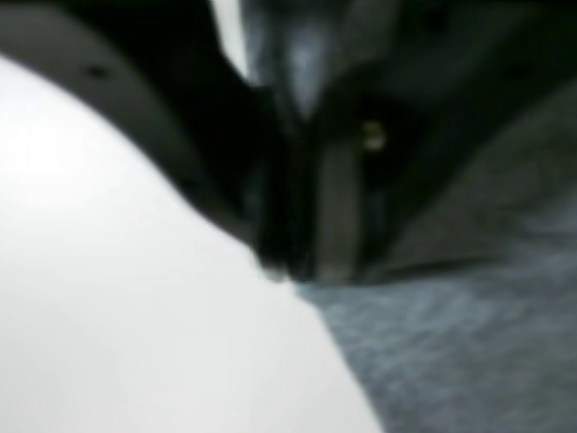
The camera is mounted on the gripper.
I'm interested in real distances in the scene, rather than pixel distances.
line length the spot at pixel (x=289, y=340) to the spot at pixel (x=92, y=157) ... 0.068 m
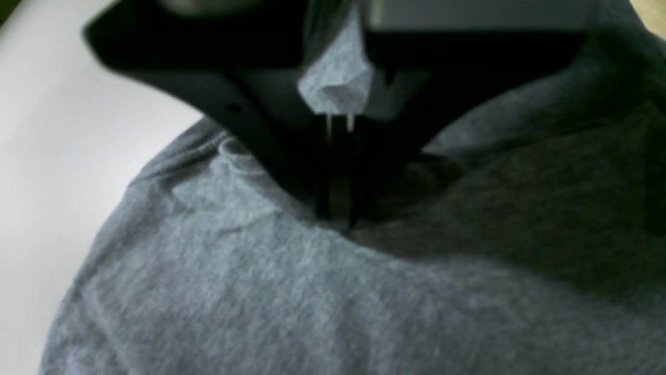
line length the spot at pixel (x=92, y=190) to the spot at pixel (x=43, y=277) ... 0.064 m
